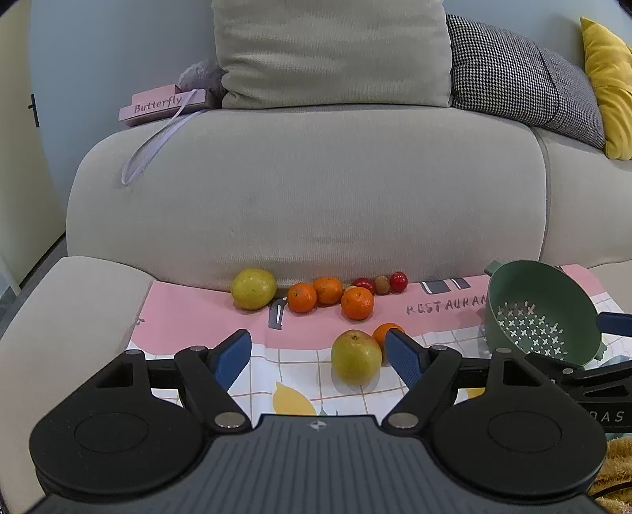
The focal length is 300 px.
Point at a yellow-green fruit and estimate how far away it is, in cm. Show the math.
Position in the image: (253, 289)
Opposite edges: (230, 289), (277, 289)
Apparent size = 277 - 230 = 47 px
Real size ~ 6.7 cm
Depth = focal length * real size / apparent size = 300 * 6.7 / 47 = 42.8 cm
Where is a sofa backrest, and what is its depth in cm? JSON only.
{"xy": [308, 190], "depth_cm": 41.5}
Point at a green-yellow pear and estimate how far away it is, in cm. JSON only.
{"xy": [356, 358], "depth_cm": 29.4}
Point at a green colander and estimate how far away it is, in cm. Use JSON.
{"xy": [541, 316], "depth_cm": 36.5}
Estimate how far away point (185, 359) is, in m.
0.087
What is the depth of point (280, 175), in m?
0.408
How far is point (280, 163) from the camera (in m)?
0.404
